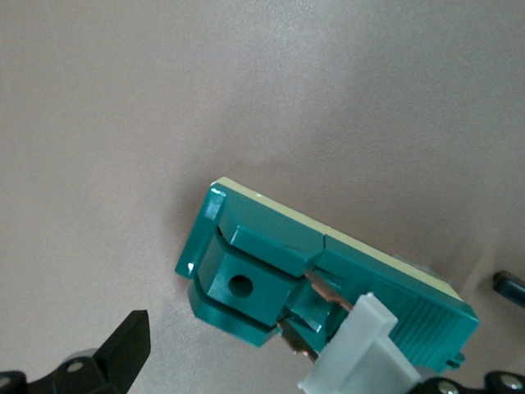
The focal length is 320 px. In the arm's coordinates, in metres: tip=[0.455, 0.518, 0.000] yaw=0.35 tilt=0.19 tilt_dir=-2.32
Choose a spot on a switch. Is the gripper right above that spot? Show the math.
Switch: pixel (271, 278)
Going straight down, the gripper lands at: (244, 311)
Error right in the picture ≈ 0.022 m
Error up in the picture ≈ 0.042 m
Picture right, in the arm's axes = (cos(yaw), sin(yaw)) = (cos(0.35), sin(0.35)) = (0.939, 0.343)
Picture up, in the arm's axes = (-sin(yaw), cos(yaw)) = (-0.343, 0.939)
Move = error right × picture right + error up × picture up = 0.022 × (0.939, 0.343) + 0.042 × (-0.343, 0.939) = (0.006, 0.047) m
New position = tip + move = (0.455, 0.518) + (0.006, 0.047) = (0.461, 0.565) m
Distance to move = √(0.006² + 0.047²) = 0.047 m
Lined up (within 0.02 m)? 0.047 ≥ 0.02, so no
